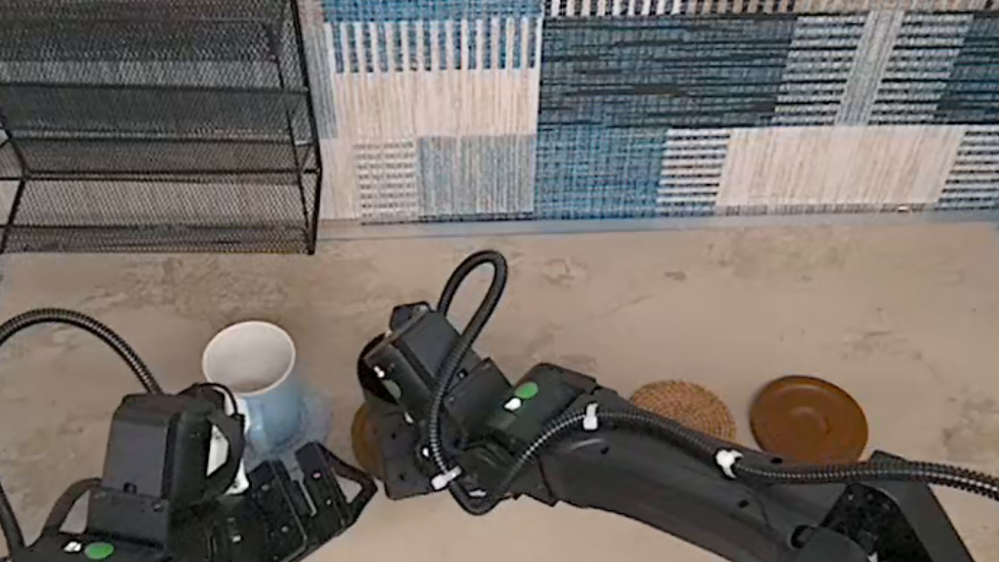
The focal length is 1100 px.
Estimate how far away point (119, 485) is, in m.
0.65
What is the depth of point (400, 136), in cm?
117.3
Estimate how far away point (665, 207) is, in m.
1.26
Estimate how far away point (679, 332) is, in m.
1.16
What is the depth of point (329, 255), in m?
1.21
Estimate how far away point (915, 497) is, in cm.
55.8
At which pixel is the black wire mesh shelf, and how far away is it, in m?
(94, 87), 1.119 m
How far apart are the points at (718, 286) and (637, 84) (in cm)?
23.5
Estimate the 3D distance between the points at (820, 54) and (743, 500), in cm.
67.9
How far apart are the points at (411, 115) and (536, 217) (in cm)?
19.7
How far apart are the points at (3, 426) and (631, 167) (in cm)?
70.9
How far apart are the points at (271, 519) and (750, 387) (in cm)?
54.0
